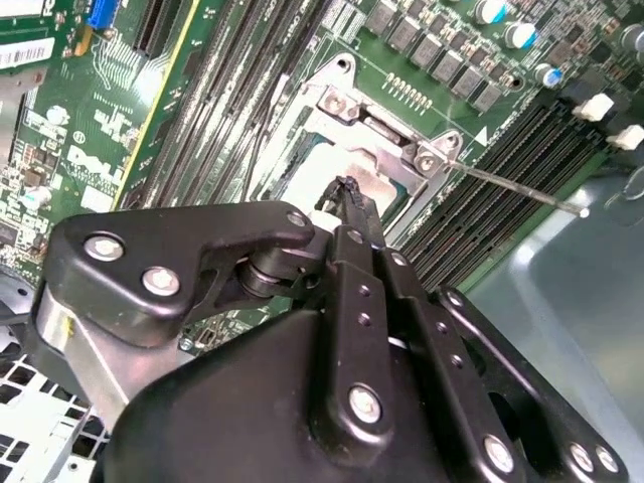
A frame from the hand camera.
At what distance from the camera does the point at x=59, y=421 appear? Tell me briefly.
Looks like 24.0 cm.
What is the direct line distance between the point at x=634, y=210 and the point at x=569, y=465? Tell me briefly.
12.2 cm or so.
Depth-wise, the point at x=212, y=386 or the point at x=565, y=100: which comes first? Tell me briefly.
The point at x=212, y=386.
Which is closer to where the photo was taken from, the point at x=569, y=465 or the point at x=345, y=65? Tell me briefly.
That's the point at x=569, y=465.
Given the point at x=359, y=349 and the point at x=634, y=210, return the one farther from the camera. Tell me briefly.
Looks like the point at x=634, y=210.
